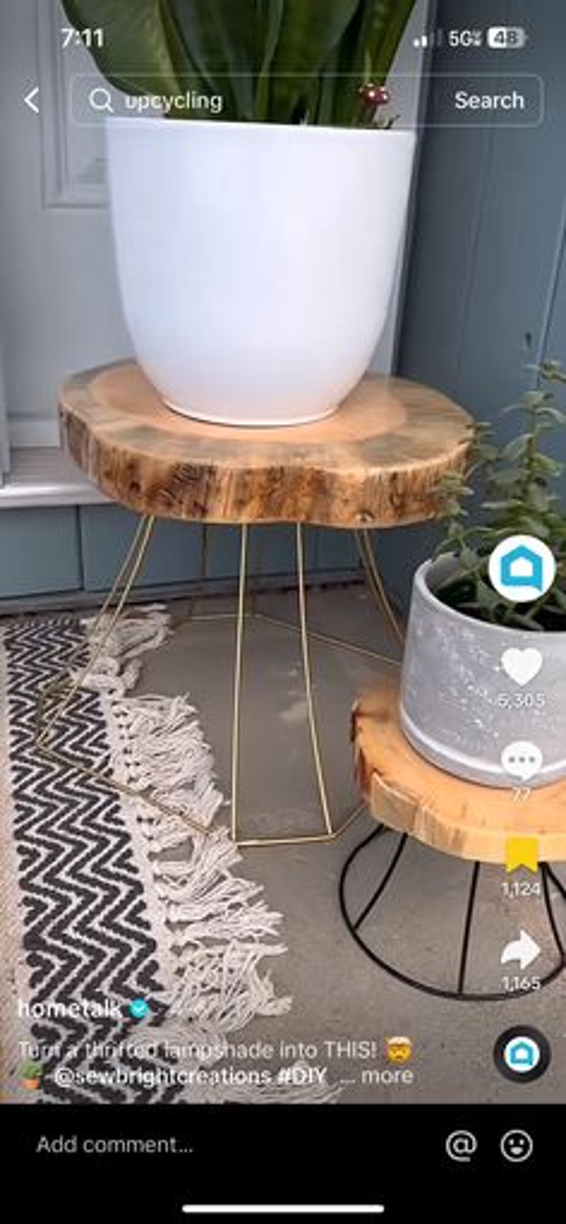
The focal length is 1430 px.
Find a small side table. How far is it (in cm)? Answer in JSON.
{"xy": [267, 488], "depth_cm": 108.1}
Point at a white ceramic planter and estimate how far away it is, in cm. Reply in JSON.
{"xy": [255, 260], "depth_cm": 106.2}
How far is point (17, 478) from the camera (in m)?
1.519
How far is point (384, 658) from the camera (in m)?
1.505
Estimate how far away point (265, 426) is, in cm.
115.8
